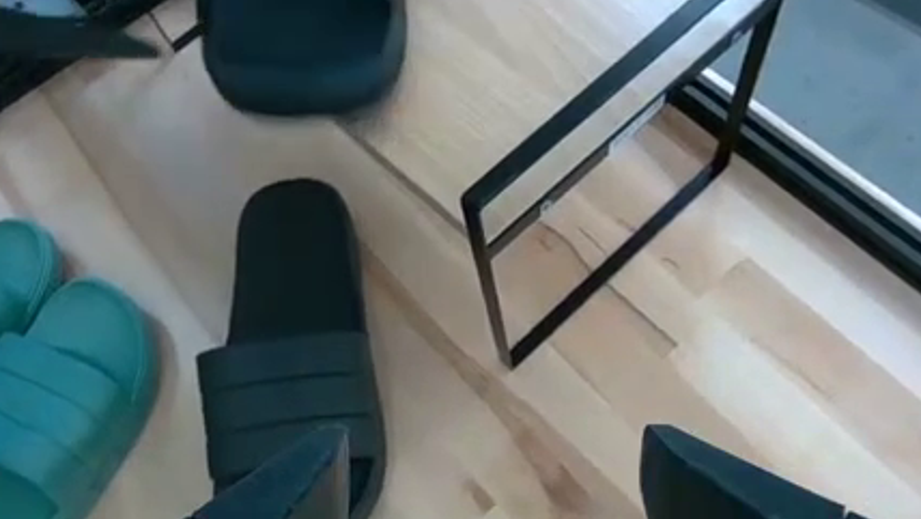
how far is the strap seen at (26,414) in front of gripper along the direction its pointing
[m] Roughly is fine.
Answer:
0.27 metres.
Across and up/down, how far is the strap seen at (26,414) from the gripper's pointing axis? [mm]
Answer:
Left by 256 millimetres, down by 128 millimetres.
